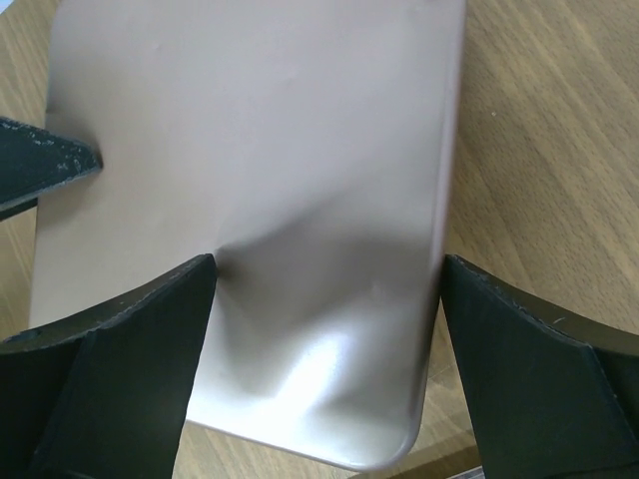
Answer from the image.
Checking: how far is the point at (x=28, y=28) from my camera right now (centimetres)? 27.8 cm
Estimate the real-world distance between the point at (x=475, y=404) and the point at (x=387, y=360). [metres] 0.029 m
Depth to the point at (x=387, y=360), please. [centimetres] 12.4 cm
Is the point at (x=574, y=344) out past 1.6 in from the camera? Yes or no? yes
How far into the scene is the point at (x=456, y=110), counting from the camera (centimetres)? 12.7 cm
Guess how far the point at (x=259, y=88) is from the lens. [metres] 0.143 m
